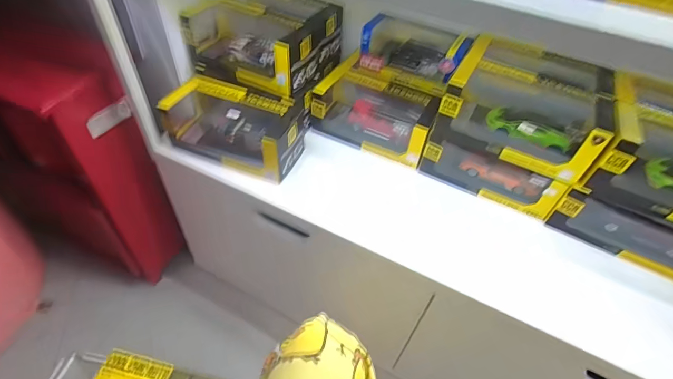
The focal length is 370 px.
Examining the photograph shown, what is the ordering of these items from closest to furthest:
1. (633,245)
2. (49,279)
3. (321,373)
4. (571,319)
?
(321,373) → (633,245) → (571,319) → (49,279)

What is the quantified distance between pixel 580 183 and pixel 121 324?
111.7 cm

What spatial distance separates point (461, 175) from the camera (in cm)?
70.8

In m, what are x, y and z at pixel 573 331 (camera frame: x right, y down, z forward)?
(0.458, 0.275, 0.707)

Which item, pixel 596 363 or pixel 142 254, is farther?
pixel 142 254

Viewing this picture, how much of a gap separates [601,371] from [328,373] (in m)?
0.427

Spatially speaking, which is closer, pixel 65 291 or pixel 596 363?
pixel 596 363

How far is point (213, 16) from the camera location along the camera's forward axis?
2.677 feet

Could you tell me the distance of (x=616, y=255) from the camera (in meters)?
0.620

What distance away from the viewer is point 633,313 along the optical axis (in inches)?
24.56

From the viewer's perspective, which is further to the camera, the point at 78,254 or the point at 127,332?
the point at 78,254

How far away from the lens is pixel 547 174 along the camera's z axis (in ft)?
1.984

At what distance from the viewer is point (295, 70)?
2.267 feet

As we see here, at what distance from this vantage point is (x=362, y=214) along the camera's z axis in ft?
2.651

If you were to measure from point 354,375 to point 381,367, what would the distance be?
0.549 meters

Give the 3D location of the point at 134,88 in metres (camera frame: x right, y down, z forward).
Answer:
(-0.362, -0.181, 0.653)

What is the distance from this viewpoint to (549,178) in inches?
24.07

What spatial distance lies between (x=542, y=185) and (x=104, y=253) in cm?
116.7

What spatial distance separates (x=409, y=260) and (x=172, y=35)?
686mm

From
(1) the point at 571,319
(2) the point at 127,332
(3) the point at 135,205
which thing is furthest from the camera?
(2) the point at 127,332

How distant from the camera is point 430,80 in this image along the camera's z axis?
76.3 centimetres

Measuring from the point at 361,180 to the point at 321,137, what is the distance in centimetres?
12.6

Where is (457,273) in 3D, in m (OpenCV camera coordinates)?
(0.258, 0.180, 0.782)
